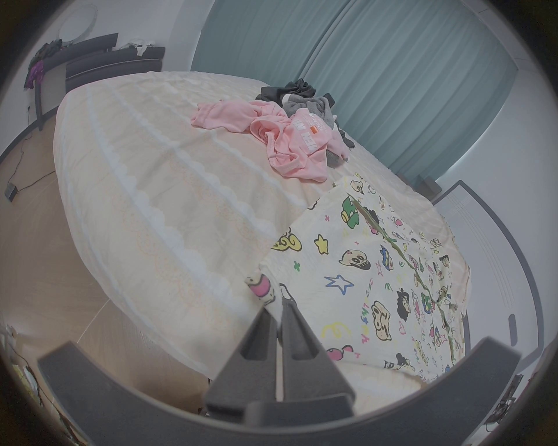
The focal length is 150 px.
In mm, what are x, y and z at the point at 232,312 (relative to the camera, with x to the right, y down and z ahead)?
(-36, 71, 106)

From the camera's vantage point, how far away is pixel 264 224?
165mm

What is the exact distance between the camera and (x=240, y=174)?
19.7 cm

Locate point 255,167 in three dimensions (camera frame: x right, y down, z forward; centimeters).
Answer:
(-3.5, -8.5, 22.2)

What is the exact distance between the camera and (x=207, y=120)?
232 millimetres

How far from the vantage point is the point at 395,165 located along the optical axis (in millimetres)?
1271

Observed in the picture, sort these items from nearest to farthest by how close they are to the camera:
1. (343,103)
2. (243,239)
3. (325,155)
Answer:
1. (243,239)
2. (325,155)
3. (343,103)

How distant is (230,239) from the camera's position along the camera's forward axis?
13.7 cm

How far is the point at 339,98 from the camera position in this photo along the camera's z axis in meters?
1.08

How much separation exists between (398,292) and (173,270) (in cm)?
28.5

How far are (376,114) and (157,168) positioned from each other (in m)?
1.66

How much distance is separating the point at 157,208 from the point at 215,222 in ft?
0.20

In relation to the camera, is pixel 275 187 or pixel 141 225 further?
pixel 275 187

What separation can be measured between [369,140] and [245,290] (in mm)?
1665

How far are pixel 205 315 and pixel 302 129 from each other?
0.34 meters

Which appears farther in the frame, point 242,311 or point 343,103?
point 343,103

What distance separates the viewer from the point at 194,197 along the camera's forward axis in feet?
0.47

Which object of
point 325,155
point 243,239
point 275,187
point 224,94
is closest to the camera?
point 243,239

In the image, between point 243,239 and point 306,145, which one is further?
point 306,145

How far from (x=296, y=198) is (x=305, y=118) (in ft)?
0.64

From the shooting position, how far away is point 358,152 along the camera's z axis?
728mm

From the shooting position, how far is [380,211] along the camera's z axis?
298 millimetres

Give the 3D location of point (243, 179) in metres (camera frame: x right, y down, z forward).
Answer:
(-0.046, -0.058, 0.194)
